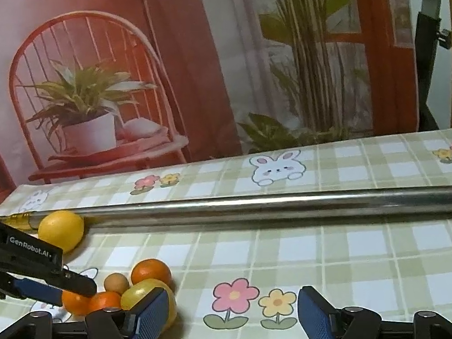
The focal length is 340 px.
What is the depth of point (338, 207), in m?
0.317
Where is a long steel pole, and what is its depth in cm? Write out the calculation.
Position in the image: (354, 203)
Edges: (339, 190), (340, 217)
Span in the image = √((340 - 339)² + (217 - 190)²) = 27 px
Real span ≈ 2.6 cm
Depth = focal length × real span / span in the image = 340 × 2.6 / 27 = 32.7 cm
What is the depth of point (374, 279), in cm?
26.0
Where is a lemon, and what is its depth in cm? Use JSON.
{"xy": [61, 228], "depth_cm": 37.5}
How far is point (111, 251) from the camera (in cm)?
38.2
